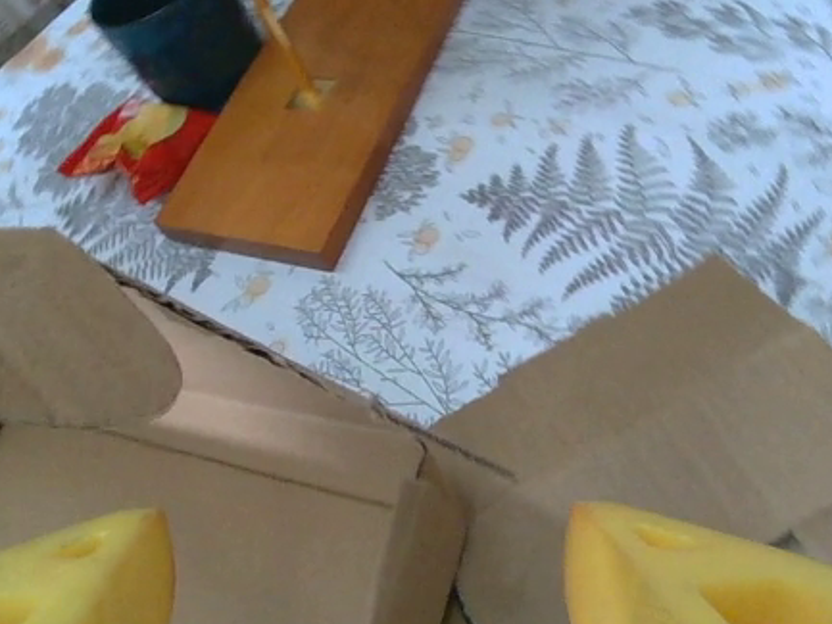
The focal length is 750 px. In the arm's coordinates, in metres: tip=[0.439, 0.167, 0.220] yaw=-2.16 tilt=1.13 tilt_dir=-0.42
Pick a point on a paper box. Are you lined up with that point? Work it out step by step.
Paper box: pixel (318, 521)
Where the gripper would land if lowered vertically: below the picture
Error right in the picture ≈ -0.088 m
Error up in the picture ≈ 0.074 m
Picture right, in the arm's axes = (cos(yaw), sin(yaw)) = (cos(-2.16), sin(-2.16)) = (-0.556, -0.831)
Picture up, in the arm's axes = (-sin(yaw), cos(yaw)) = (0.831, -0.556)
Move = error right * picture right + error up * picture up = -0.088 * (-0.556, -0.831) + 0.074 * (0.831, -0.556) = (0.110, 0.032) m
Goal = tip + move = (0.439, 0.167) + (0.110, 0.032) = (0.549, 0.199) m
Length of the move = sqrt(0.110^2 + 0.032^2) = 0.115 m
Lined up (within 0.02 m)? 0.115 >= 0.02, so no
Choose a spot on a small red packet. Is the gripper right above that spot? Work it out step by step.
Small red packet: pixel (150, 141)
Where the gripper would land if lowered vertically: below the picture
Error right in the picture ≈ -0.195 m
Error up in the picture ≈ 0.313 m
Picture right, in the arm's axes = (cos(yaw), sin(yaw)) = (cos(-2.16), sin(-2.16)) = (-0.556, -0.831)
Picture up, in the arm's axes = (-sin(yaw), cos(yaw)) = (0.831, -0.556)
Move = error right * picture right + error up * picture up = -0.195 * (-0.556, -0.831) + 0.313 * (0.831, -0.556) = (0.369, -0.012) m
Goal = tip + move = (0.439, 0.167) + (0.369, -0.012) = (0.808, 0.155) m
Length of the move = sqrt(0.369^2 + (-0.012)^2) = 0.369 m
Lined up (within 0.02 m)? 0.369 >= 0.02, so no
